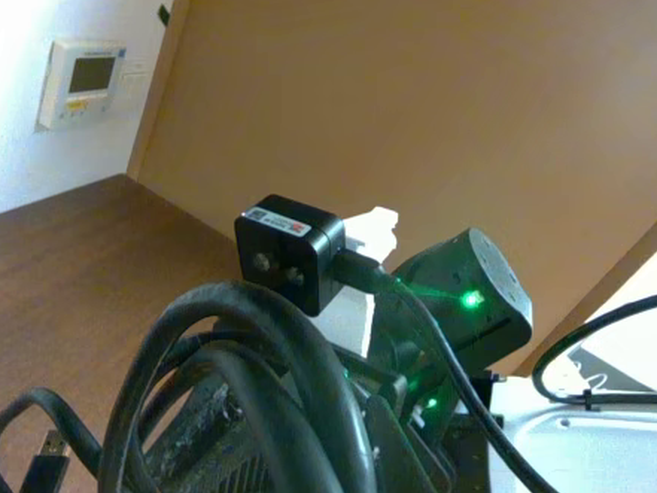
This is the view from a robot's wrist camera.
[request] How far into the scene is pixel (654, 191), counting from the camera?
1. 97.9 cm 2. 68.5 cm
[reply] 2. 68.5 cm
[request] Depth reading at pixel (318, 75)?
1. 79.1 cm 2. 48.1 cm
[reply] 1. 79.1 cm
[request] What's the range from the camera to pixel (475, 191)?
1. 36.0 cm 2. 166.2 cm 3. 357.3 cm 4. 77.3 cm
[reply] 4. 77.3 cm
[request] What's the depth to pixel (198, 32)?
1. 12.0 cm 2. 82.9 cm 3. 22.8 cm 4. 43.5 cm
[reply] 2. 82.9 cm
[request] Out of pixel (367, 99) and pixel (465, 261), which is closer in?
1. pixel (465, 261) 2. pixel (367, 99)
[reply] 1. pixel (465, 261)
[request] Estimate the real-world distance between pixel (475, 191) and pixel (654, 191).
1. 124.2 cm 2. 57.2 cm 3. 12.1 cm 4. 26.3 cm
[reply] 4. 26.3 cm
